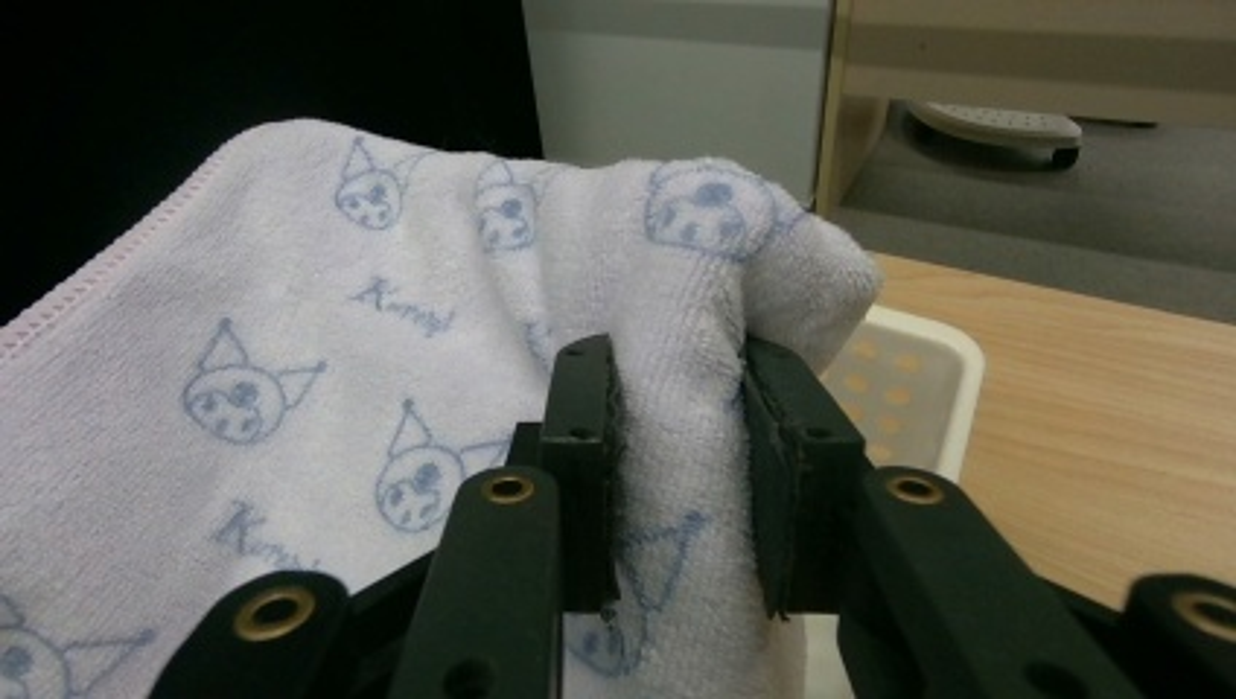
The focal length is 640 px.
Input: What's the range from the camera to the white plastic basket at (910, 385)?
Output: 22.7 cm
